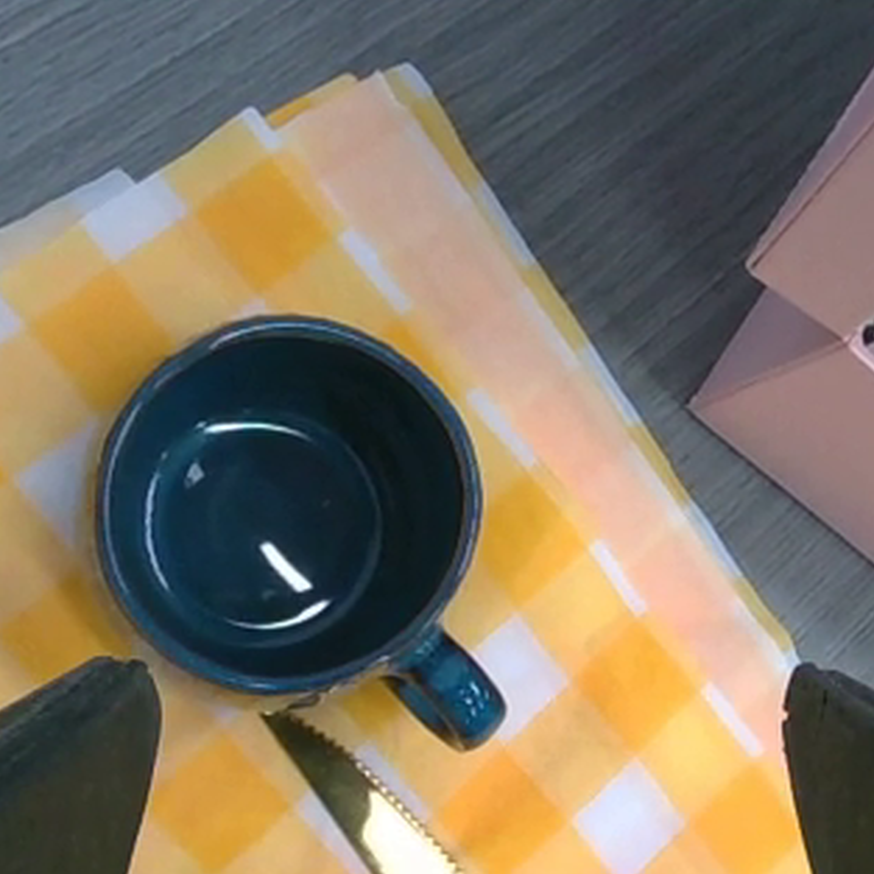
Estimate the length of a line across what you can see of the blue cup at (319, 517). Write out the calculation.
Actual span ~ 7.5 cm
Opposite edges: (274, 698), (366, 335)
Span in pixels = sqrt((366 - 274)**2 + (698 - 335)**2) = 374 px
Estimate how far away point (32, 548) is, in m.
0.26
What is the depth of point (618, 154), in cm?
31.3
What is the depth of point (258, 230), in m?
0.28
